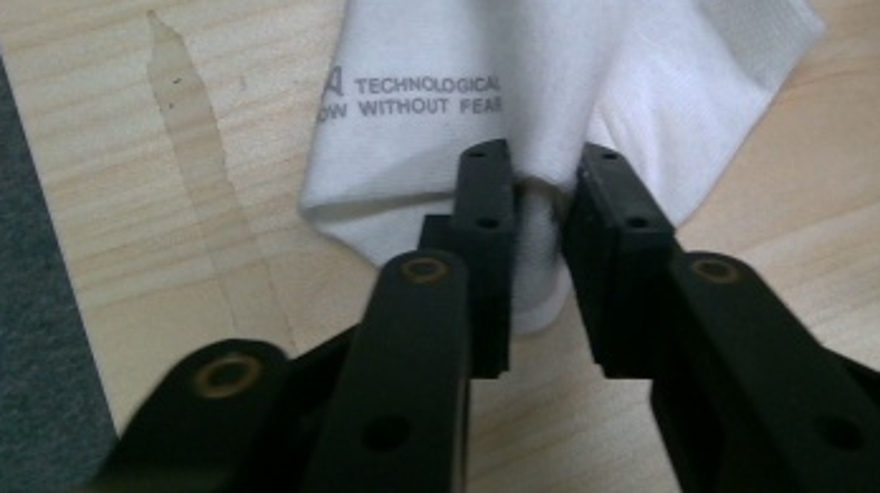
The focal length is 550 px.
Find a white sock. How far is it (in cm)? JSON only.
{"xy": [572, 16], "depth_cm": 9.3}
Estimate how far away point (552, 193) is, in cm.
9.5
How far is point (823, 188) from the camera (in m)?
0.119
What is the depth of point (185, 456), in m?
0.049
